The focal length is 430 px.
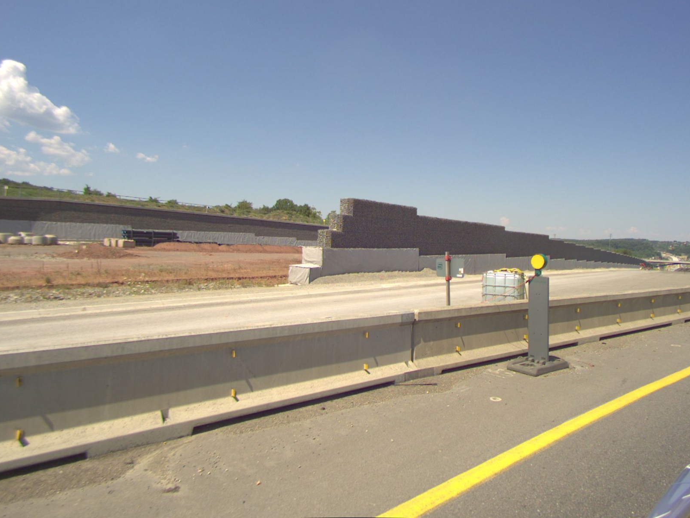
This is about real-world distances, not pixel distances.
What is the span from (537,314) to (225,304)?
9.01 m

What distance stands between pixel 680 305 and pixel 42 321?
1403 centimetres

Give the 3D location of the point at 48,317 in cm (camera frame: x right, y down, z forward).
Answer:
(-647, 124, 955)

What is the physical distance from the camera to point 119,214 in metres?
56.1

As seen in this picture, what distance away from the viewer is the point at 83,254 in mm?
33935

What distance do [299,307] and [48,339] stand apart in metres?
5.96

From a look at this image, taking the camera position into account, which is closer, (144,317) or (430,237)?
(144,317)

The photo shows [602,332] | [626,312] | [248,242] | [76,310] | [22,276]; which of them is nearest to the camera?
[602,332]

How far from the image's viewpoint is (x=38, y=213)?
162ft

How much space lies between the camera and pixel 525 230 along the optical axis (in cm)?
5341

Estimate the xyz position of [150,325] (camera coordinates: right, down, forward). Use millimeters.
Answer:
(-3986, 1313, 8927)

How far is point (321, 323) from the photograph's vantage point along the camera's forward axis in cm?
956

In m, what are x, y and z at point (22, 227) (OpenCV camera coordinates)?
(-35.35, -3.29, 47.83)

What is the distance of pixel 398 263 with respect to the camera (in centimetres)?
3016

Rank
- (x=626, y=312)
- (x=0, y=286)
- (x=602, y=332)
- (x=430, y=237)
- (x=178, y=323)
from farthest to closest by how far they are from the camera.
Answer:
(x=430, y=237) > (x=0, y=286) > (x=178, y=323) > (x=626, y=312) > (x=602, y=332)

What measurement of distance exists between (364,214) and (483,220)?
792 inches

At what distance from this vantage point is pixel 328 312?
37.6 feet

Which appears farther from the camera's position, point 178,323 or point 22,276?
point 22,276

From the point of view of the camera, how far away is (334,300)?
14111 mm

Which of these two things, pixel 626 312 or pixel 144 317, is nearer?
pixel 626 312

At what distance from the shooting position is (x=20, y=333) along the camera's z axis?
7873mm

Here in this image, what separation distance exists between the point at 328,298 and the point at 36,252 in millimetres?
30928

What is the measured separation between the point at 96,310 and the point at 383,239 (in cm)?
2043
